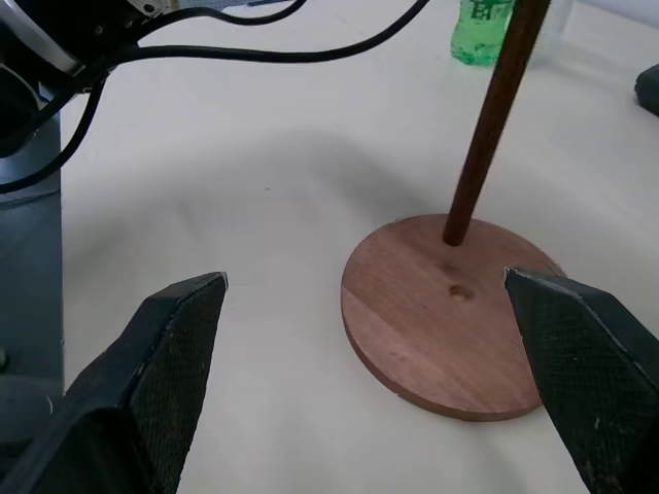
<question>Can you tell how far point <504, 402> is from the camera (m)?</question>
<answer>~0.195 m.</answer>
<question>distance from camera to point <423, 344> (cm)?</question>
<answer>~21.8 cm.</answer>
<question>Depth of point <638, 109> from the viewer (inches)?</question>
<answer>~16.1 in.</answer>
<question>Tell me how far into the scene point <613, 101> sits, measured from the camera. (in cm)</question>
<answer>~42.0 cm.</answer>
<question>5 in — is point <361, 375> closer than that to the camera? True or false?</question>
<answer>False.</answer>
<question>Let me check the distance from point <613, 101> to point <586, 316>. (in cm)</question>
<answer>~46.3 cm.</answer>
